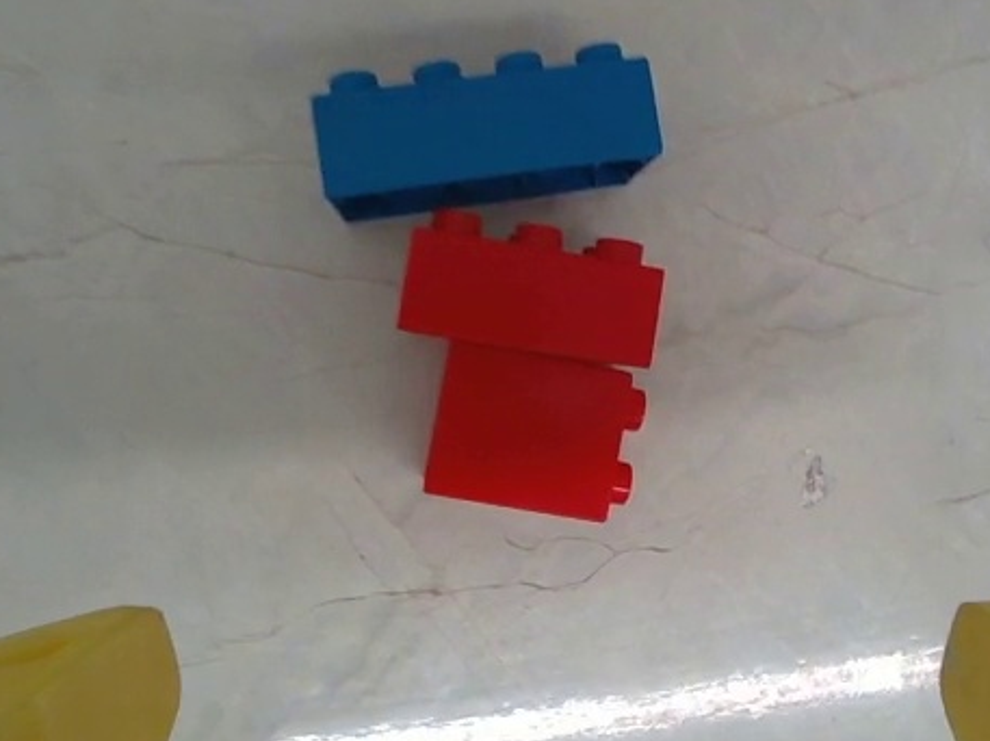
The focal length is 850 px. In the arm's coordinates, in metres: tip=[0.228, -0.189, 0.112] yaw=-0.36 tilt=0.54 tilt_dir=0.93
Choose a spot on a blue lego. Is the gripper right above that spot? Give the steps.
Blue lego: pixel (490, 133)
Going straight down, the gripper lands at: (485, 518)
Offset right in the image: about -0.002 m
Offset up in the image: about 0.075 m
Image right, in the arm's axes = (cos(yaw), sin(yaw)) = (cos(-0.36), sin(-0.36)) = (0.936, -0.352)
Image up, in the arm's axes = (-sin(yaw), cos(yaw)) = (0.352, 0.936)
Move = offset right * image right + offset up * image up = -0.002 * (0.936, -0.352) + 0.075 * (0.352, 0.936) = (0.025, 0.071) m
New position = tip + move = (0.228, -0.189) + (0.025, 0.071) = (0.253, -0.118) m
Length of the move = sqrt(0.025^2 + 0.071^2) = 0.075 m
Lined up (within 0.02 m)? 0.075 >= 0.02, so no
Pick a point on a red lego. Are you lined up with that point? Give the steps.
Red lego: pixel (531, 297)
Going straight down, the gripper lands at: (485, 518)
Offset right in the image: about 0.006 m
Offset up in the image: about 0.045 m
Image right, in the arm's axes = (cos(yaw), sin(yaw)) = (cos(-0.36), sin(-0.36)) = (0.936, -0.352)
Image up, in the arm's axes = (-sin(yaw), cos(yaw)) = (0.352, 0.936)
Move = offset right * image right + offset up * image up = 0.006 * (0.936, -0.352) + 0.045 * (0.352, 0.936) = (0.021, 0.040) m
New position = tip + move = (0.228, -0.189) + (0.021, 0.040) = (0.249, -0.149) m
Length of the move = sqrt(0.021^2 + 0.040^2) = 0.045 m
Lined up (within 0.02 m)? 0.045 >= 0.02, so no
